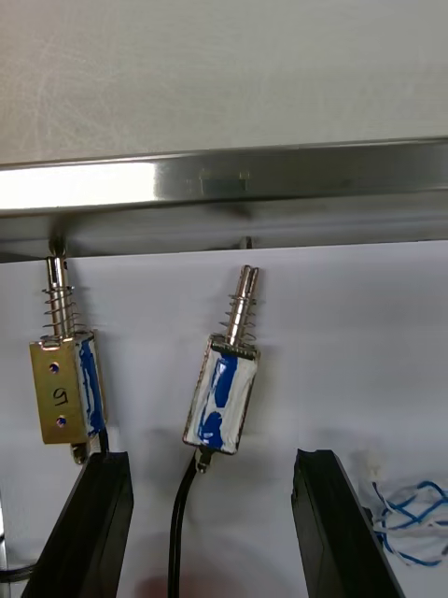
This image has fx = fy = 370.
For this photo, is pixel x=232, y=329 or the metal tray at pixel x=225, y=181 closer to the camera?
metal tray at pixel x=225, y=181
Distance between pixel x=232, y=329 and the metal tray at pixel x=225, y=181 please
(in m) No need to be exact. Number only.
0.05
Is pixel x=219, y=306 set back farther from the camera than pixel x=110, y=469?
Yes
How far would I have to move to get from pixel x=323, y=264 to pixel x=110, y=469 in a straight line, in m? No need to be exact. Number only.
0.08
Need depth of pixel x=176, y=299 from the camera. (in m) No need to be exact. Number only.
0.12
